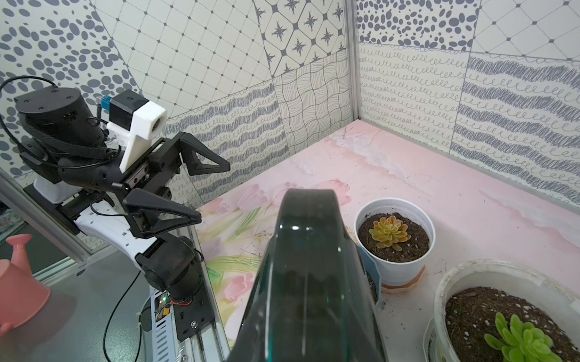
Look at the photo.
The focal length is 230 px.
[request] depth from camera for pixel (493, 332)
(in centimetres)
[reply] Around 28.0cm
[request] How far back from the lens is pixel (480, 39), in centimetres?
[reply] Around 49.6cm
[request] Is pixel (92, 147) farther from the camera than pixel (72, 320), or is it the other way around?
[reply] Pixel (72, 320)
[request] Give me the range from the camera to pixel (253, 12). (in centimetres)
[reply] Around 63.3cm
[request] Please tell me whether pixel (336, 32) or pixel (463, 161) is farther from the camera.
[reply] Pixel (336, 32)
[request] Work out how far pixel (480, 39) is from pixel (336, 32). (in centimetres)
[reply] Around 43.4cm
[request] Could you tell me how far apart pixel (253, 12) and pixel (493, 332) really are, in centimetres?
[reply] Around 78.5cm
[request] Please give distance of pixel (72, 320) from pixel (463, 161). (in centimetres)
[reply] Around 106.0cm
